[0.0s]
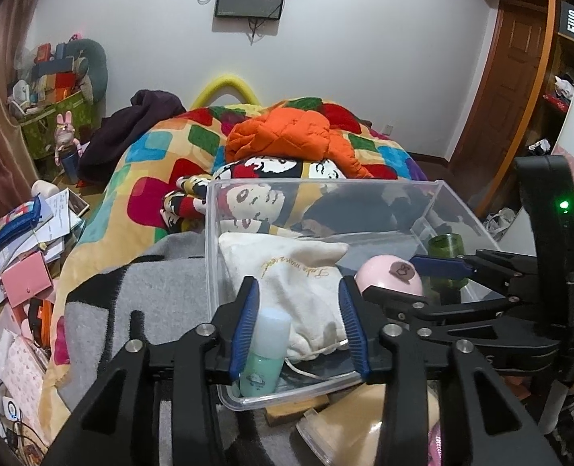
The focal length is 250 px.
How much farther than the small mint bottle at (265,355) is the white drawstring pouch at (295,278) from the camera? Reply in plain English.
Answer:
The distance from the camera to the white drawstring pouch at (295,278) exceeds that to the small mint bottle at (265,355) by 1.3 inches.
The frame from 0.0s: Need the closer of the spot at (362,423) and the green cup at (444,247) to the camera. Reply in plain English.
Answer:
Between the spot at (362,423) and the green cup at (444,247), the lens is nearest to the spot at (362,423).
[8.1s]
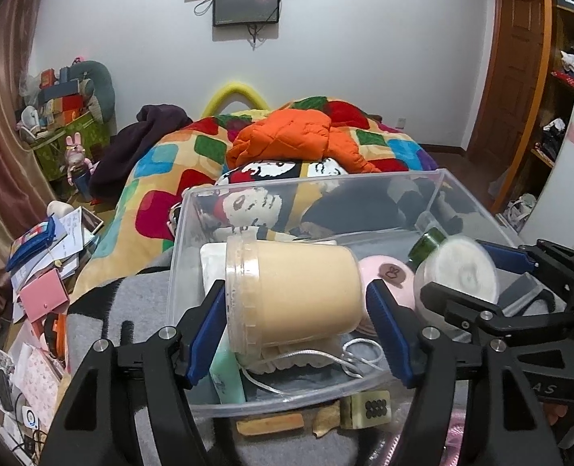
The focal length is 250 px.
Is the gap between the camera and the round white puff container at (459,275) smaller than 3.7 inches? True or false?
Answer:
False
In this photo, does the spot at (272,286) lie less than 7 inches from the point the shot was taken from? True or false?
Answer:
True
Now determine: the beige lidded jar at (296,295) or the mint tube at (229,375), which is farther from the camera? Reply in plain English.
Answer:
Measured from the camera, the farther of the beige lidded jar at (296,295) and the mint tube at (229,375) is the mint tube.
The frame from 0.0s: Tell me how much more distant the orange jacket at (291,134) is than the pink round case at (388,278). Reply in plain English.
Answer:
Seen from the camera, the orange jacket at (291,134) lies further off than the pink round case at (388,278) by about 8.0 inches.
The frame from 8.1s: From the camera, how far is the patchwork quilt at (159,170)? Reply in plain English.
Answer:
Along the camera's viewing axis, the patchwork quilt at (159,170) is 23.7 inches out.
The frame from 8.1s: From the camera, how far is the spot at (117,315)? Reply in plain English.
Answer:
Relative to the camera, the spot at (117,315) sits at a depth of 6.9 inches.
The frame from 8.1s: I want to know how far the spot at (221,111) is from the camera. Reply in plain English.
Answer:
From the lens, the spot at (221,111) is about 59.1 inches away.
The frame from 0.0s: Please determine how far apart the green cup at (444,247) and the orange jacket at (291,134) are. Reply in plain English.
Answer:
The distance of the green cup at (444,247) from the orange jacket at (291,134) is about 11.4 inches.
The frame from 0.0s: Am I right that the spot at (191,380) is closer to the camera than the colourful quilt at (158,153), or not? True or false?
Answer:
True
